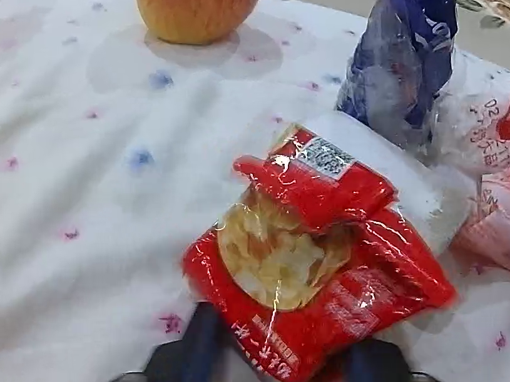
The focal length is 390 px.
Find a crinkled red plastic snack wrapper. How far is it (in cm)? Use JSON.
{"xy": [317, 277], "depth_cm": 9.5}
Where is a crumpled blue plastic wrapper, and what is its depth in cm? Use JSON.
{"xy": [402, 52], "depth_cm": 13.1}
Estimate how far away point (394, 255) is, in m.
0.094
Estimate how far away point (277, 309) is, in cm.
9.7
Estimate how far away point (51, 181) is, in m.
0.148
